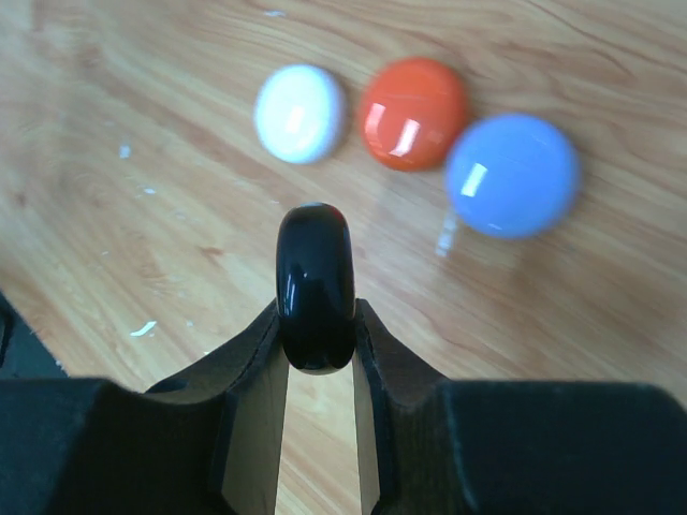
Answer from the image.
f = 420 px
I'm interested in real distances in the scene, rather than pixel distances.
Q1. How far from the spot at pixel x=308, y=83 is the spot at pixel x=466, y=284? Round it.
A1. roughly 12 cm

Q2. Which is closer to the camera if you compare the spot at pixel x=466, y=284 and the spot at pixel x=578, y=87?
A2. the spot at pixel x=578, y=87

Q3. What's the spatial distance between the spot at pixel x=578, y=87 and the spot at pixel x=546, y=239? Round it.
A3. roughly 6 cm

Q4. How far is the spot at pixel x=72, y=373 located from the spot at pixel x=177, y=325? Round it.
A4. roughly 17 cm

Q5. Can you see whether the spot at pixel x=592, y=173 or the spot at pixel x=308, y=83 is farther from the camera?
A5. the spot at pixel x=308, y=83

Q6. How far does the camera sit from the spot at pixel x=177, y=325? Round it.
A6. roughly 30 cm

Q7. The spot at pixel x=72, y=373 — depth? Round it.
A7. roughly 38 cm

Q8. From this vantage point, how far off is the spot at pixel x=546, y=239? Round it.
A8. roughly 17 cm

